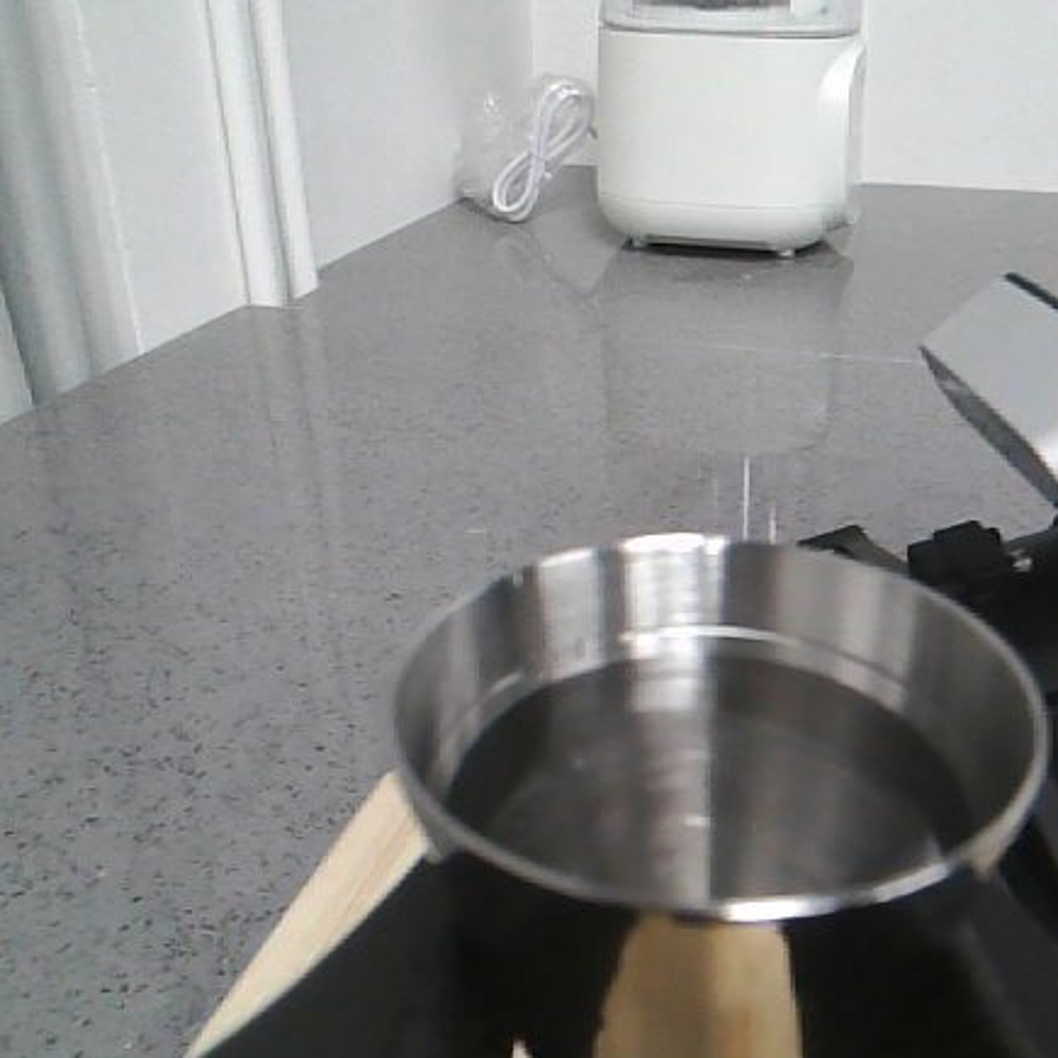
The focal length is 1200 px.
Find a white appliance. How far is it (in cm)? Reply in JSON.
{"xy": [728, 125], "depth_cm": 90.5}
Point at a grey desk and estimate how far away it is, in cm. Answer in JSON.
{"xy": [215, 611], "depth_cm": 44.9}
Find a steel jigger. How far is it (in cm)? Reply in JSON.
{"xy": [723, 733], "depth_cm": 10.9}
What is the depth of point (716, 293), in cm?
86.8
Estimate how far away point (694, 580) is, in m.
0.106
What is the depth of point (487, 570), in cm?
48.4
